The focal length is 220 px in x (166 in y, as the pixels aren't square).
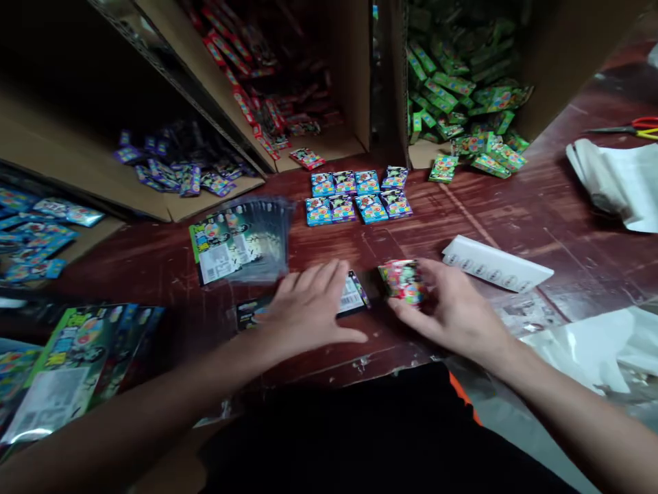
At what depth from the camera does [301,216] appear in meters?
0.460

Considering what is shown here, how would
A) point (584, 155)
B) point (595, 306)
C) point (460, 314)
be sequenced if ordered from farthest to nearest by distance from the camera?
point (584, 155)
point (595, 306)
point (460, 314)

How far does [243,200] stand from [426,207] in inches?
15.28

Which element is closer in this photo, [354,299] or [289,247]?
[354,299]

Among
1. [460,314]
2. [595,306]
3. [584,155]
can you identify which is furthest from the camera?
[584,155]

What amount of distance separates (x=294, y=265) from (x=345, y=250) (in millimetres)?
97

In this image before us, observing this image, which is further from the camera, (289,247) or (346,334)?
(289,247)

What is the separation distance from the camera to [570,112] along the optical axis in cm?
46.9

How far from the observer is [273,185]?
1.699 feet

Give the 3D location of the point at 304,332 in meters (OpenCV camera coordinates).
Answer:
(-0.026, 0.125, 0.253)

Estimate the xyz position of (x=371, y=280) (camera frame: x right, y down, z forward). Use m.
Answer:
(0.072, 0.073, 0.356)

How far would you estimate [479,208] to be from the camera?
0.381 metres

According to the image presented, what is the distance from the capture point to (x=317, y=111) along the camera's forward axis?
0.574m

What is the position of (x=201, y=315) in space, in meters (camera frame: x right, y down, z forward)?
(-0.204, 0.148, 0.401)

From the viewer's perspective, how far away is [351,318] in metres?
0.335

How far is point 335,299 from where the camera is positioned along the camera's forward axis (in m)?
0.291

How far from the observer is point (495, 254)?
0.292m

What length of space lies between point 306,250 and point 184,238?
0.264m

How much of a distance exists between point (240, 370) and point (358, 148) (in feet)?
1.901

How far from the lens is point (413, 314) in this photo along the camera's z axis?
0.229 metres

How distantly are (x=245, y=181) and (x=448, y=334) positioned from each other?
522 mm

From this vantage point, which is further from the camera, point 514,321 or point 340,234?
point 340,234

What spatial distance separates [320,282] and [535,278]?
12.15 inches
